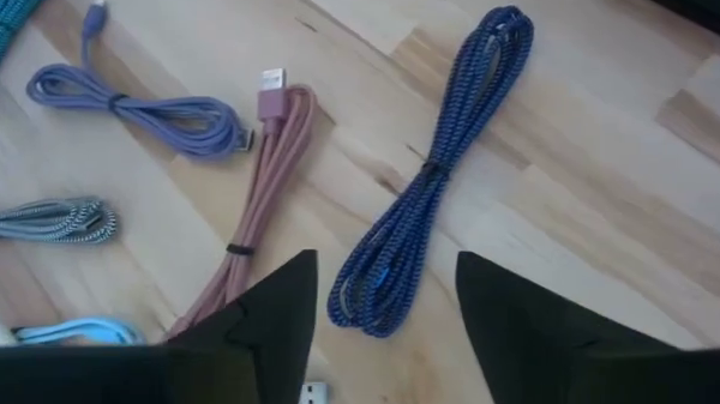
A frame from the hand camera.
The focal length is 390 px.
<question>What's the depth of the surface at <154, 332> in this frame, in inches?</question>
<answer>Roughly 8.1 in</answer>
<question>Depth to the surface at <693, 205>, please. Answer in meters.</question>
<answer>Roughly 0.166 m</answer>
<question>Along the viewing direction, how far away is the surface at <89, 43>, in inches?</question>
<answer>Roughly 10.2 in</answer>
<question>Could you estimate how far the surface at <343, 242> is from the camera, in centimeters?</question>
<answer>Roughly 19.5 cm</answer>
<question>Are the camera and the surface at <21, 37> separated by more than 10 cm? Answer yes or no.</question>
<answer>Yes</answer>
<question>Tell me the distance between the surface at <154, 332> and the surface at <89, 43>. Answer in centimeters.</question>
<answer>Roughly 19.8 cm</answer>
